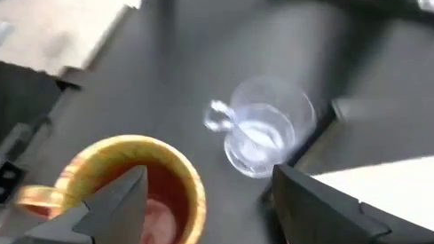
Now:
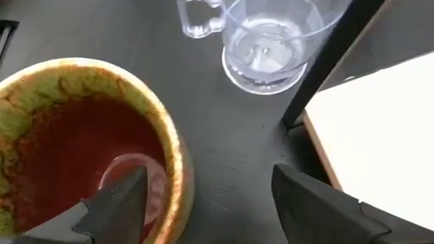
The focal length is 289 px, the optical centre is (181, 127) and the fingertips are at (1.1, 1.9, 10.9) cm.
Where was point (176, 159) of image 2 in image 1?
[199, 206]
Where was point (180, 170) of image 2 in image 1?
[202, 214]
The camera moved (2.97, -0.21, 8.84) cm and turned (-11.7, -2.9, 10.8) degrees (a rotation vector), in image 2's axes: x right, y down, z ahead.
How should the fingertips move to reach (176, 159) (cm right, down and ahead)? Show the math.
In image 1: (199, 206)
Lens distortion: small
With the camera's turn undone = (199, 206) rotated by (11.7, 2.9, -10.8) degrees = (222, 140)
Disparity in x = 222 − 176 = 46 px
Pixels from centre = 222 − 181 = 41 px
Depth = (focal length × move right − pixels from centre × move ahead) / disparity = (289 × 2.97 − 41 × 8.84) / 46 = (858.33 − 362.44) / 46 = 495.89 / 46 = 10.8 cm
Right of the camera = (x − centre x) × depth / focal length = (176 − 181) × 10.8 / 289 = -0.2 cm
Down from the camera = (y − centre y) × depth / focal length = (159 − 127) × 10.8 / 289 = 1.2 cm
From the fingertips = (right, down, depth) − fingertips = (-0.2, 1.2, 10.8) − (1.1, 1.9, 10.9) = (-1.3, -0.7, -0.1) cm
Between the fingers? yes
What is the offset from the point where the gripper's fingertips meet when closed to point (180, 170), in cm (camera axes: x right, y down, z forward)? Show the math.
In image 1: (202, 214)
Lens distortion: small
With the camera's turn undone = (202, 214) rotated by (11.7, 2.9, -10.8) degrees = (226, 147)
Disparity in x = 226 − 180 = 46 px
Pixels from centre = 226 − 181 = 45 px
Depth = (focal length × move right − pixels from centre × move ahead) / disparity = (289 × 2.97 − 45 × 8.84) / 46 = (858.33 − 397.8) / 46 = 460.53 / 46 = 10.0 cm
Right of the camera = (x − centre x) × depth / focal length = (180 − 181) × 10.0 / 289 = 0.0 cm
Down from the camera = (y − centre y) × depth / focal length = (170 − 127) × 10.0 / 289 = 1.5 cm
From the fingertips = (right, down, depth) − fingertips = (0.0, 1.5, 10.0) − (1.1, 1.9, 10.9) = (-1.1, -0.4, -0.9) cm
Between the fingers? yes
